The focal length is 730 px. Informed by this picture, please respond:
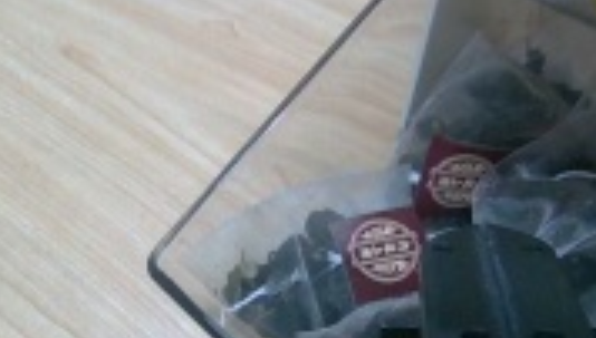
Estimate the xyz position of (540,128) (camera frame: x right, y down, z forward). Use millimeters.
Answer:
(54, -9, 157)

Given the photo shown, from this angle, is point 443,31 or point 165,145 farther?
point 165,145

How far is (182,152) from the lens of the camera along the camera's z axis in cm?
29.5

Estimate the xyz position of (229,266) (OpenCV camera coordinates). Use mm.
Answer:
(-14, 21, 158)

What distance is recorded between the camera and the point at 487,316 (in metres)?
0.084

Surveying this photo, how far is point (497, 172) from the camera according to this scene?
15.6 cm

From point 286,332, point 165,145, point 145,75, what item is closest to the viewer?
point 286,332

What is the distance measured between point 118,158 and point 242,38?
0.308ft

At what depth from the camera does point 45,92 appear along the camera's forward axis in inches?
12.81

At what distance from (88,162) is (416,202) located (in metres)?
0.166

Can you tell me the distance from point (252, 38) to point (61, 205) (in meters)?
0.126

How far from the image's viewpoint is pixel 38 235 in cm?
26.4

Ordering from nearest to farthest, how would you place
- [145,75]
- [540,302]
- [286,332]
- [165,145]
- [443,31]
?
[540,302], [286,332], [443,31], [165,145], [145,75]

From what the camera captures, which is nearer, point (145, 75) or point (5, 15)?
point (145, 75)

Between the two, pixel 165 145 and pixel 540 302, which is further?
pixel 165 145

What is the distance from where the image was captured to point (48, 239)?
0.859 feet

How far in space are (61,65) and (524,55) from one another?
0.231m

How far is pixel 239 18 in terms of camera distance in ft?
1.204

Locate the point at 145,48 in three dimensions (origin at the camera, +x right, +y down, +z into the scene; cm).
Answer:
(-6.6, -5.3, 34.9)

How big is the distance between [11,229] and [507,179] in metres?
0.182

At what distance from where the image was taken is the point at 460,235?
0.123m

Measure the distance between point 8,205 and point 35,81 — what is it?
75 mm

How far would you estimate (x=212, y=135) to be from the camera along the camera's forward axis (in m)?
0.302
